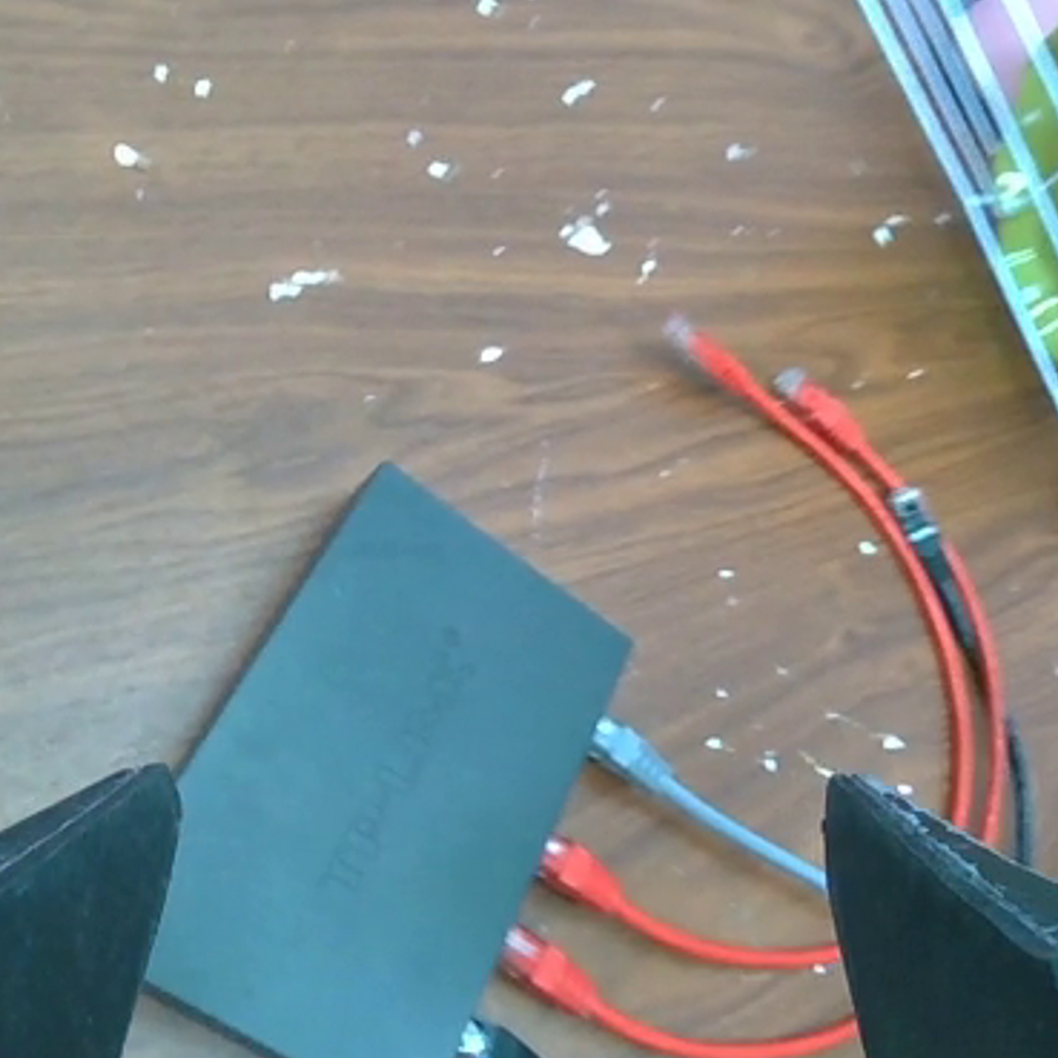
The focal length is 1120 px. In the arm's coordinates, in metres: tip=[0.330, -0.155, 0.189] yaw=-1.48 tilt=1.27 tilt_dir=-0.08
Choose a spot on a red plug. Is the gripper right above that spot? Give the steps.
Red plug: at (534, 961)
Where the gripper would land: (223, 917)
Error right in the picture ≈ 0.092 m
Error up in the picture ≈ -0.006 m
Picture right, in the arm's axes = (cos(yaw), sin(yaw)) = (cos(-1.48), sin(-1.48)) = (0.091, -0.996)
Picture up, in the arm's axes = (-sin(yaw), cos(yaw)) = (0.996, 0.091)
Move = error right × picture right + error up × picture up = 0.092 × (0.091, -0.996) + (-0.006) × (0.996, 0.091) = (0.002, -0.092) m
Target = tip + move = (0.330, -0.155) + (0.002, -0.092) = (0.332, -0.247) m
Length of the move = √(0.002² + (-0.092)²) = 0.092 m
Lined up (within 0.02 m)? 0.092 ≥ 0.02, so no
